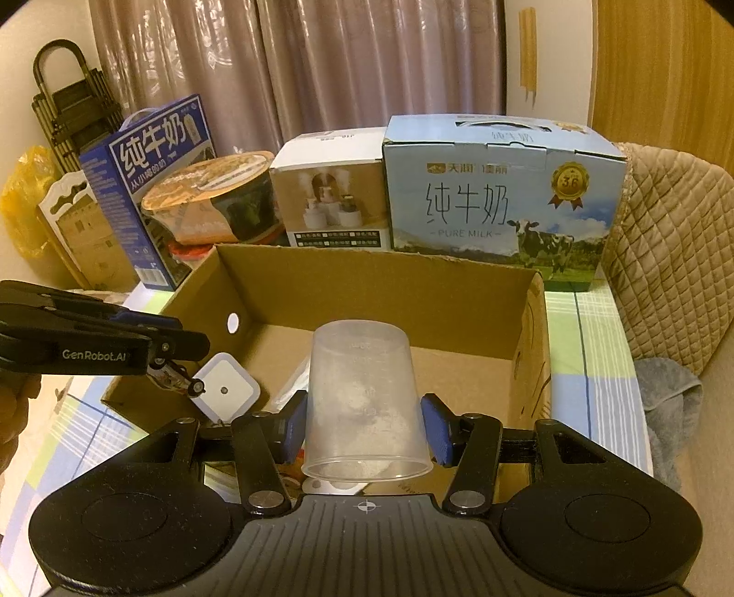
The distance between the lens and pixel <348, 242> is 16 in.
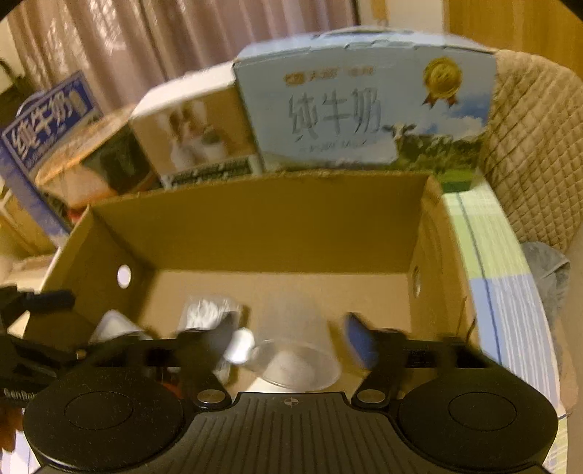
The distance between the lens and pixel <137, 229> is 10 in.
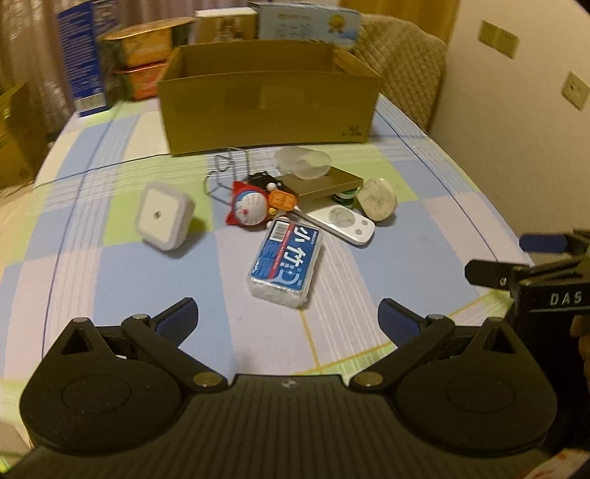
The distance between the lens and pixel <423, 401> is 2 in.
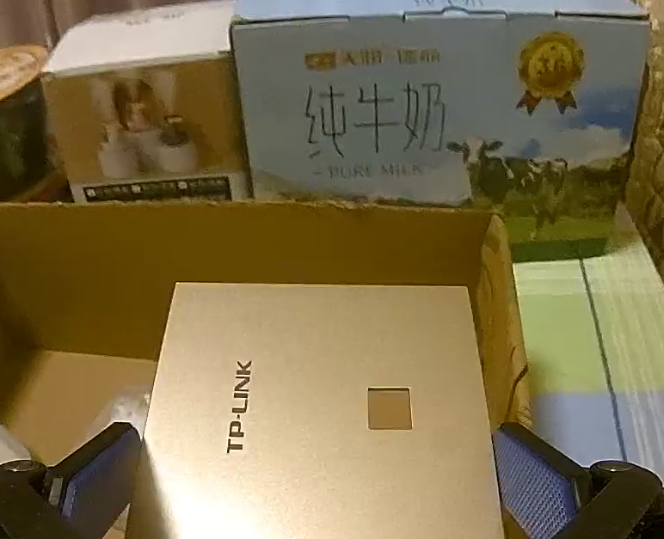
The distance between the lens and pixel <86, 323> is 16 in.
